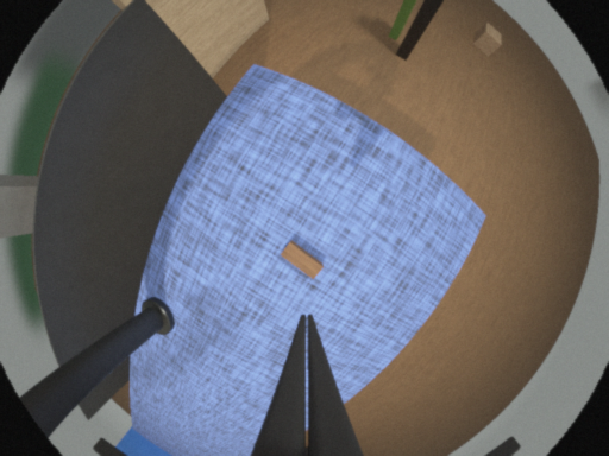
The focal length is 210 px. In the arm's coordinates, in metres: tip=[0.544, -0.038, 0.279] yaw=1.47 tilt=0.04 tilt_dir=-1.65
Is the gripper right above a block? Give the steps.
Block: pixel (302, 259)
Spot straight below the gripper: (311, 251)
Error right in the image ≈ -0.012 m
Error up in the image ≈ -0.008 m
Image right, in the arm's axes = (cos(yaw), sin(yaw)) = (cos(1.47), sin(1.47)) = (0.101, 0.995)
Image up, in the arm's axes = (-sin(yaw), cos(yaw)) = (-0.995, 0.101)
Move = error right × image right + error up × image up = -0.012 × (0.101, 0.995) + (-0.008) × (-0.995, 0.101) = (0.007, -0.013) m
Goal = tip + move = (0.544, -0.038) + (0.007, -0.013) = (0.551, -0.051) m
Length of the move = √(0.007² + (-0.013)²) = 0.015 m
Lined up (within 0.02 m)? 0.015 < 0.02, so yes
